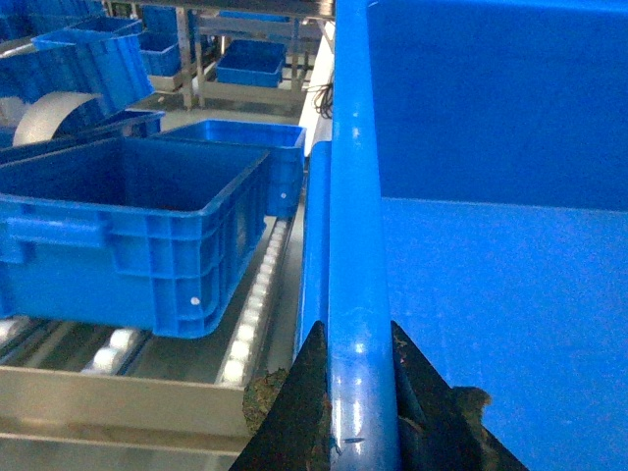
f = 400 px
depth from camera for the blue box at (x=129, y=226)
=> 403 mm
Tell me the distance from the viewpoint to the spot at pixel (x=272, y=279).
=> 660 mm
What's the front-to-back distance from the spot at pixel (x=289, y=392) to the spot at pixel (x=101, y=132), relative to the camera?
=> 808 mm
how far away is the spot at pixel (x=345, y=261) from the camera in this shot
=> 99 mm
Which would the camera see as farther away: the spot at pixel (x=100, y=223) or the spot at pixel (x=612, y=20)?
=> The spot at pixel (x=100, y=223)
